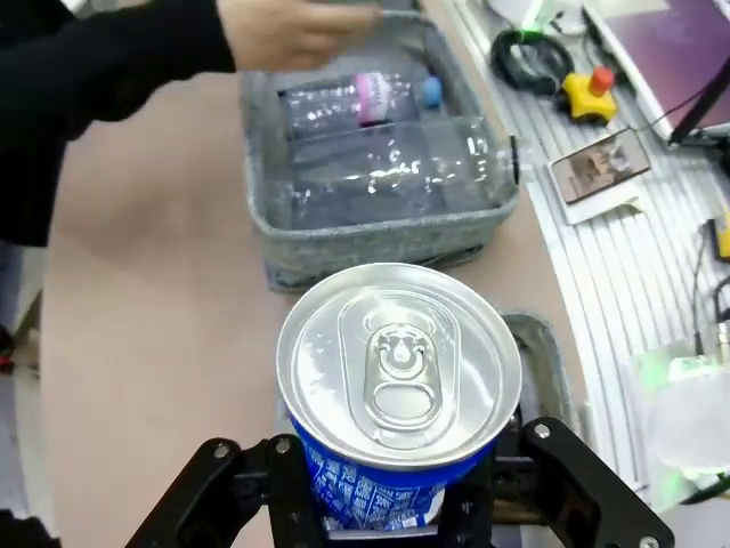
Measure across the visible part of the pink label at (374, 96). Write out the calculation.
True size ≈ 3.4 cm
Edges: (358, 99), (389, 95)
Size in the image = sqrt((389 - 358)^2 + (99 - 95)^2) = 31 px
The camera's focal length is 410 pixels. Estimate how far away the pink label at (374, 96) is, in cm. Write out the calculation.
Distance = focal length * true size / size in the image = 410 * 3.4 / 31 = 45.0 cm
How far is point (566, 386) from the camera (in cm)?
29.0
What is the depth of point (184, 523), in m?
0.081
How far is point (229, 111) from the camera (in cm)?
47.3
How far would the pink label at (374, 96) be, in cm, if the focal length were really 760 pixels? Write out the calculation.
Distance = focal length * true size / size in the image = 760 * 3.4 / 31 = 83.4 cm
